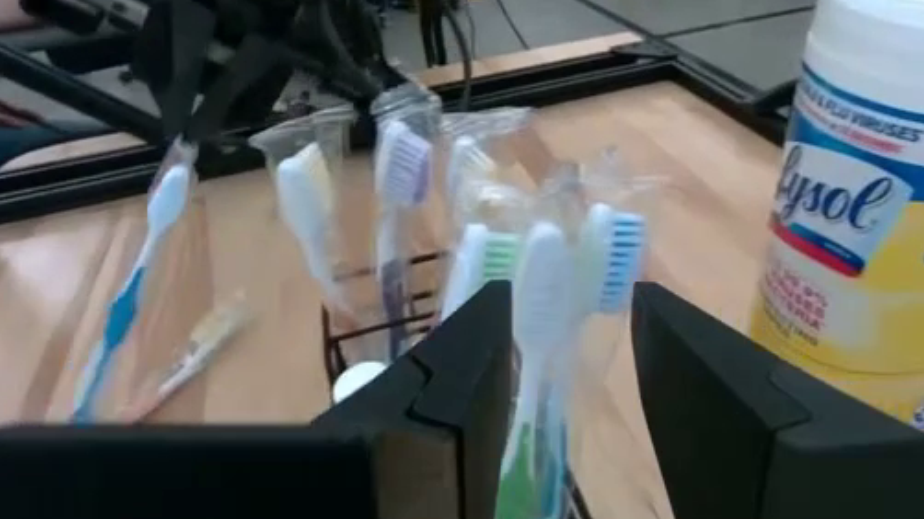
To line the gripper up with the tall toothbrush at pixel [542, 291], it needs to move 0.004 m left.
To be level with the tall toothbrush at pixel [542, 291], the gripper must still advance 0.032 m.
